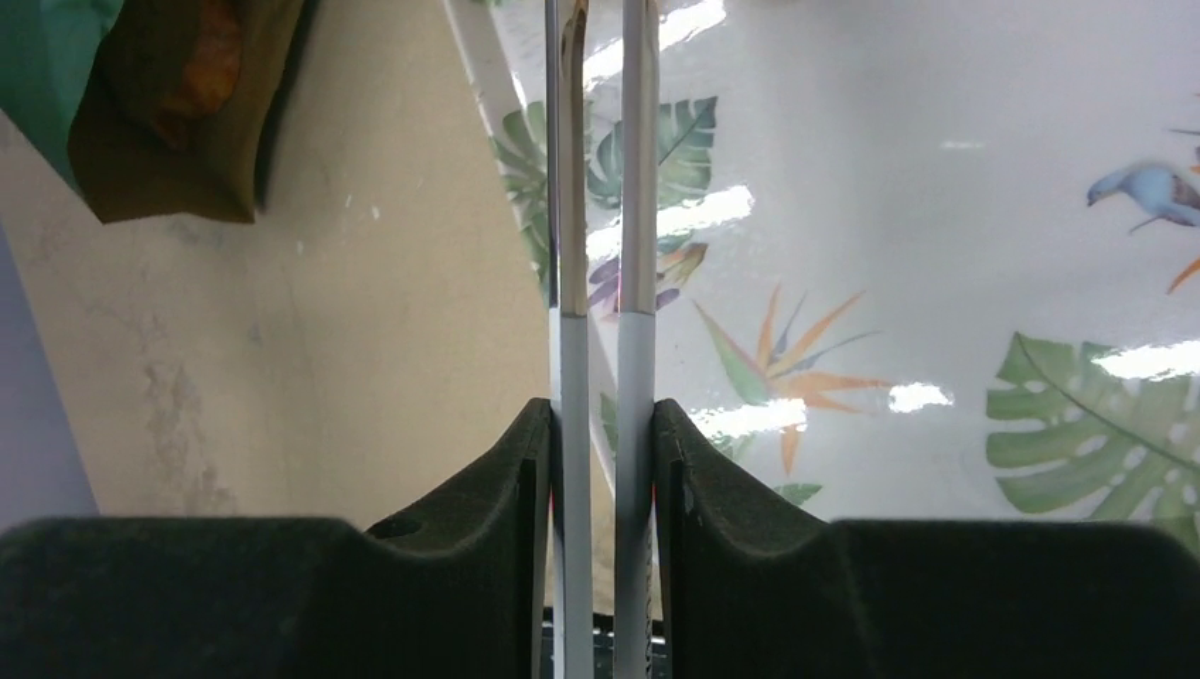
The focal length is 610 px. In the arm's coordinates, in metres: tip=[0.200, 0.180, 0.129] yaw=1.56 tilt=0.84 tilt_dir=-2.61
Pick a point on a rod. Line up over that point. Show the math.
Rod: pixel (636, 541)
Where the gripper would land: (749, 338)
Gap right in the picture: about 0.016 m (measured parallel to the ground, though from here the point appears left of the landing spot)
Gap up in the picture: about -0.022 m
Picture right, in the arm's axes = (cos(yaw), sin(yaw)) = (cos(1.56), sin(1.56)) = (0.011, 1.000)
Picture up, in the arm's axes = (-sin(yaw), cos(yaw)) = (-1.000, 0.011)
Move = gap right * picture right + gap up * picture up = 0.016 * (0.011, 1.000) + (-0.022) * (-1.000, 0.011) = (0.022, 0.016) m
New position = tip + move = (0.200, 0.180) + (0.022, 0.016) = (0.222, 0.196) m
Distance to move = sqrt(0.022^2 + 0.016^2) = 0.027 m
Lined up before moving (within 0.02 m)? 0.027 >= 0.02, so no
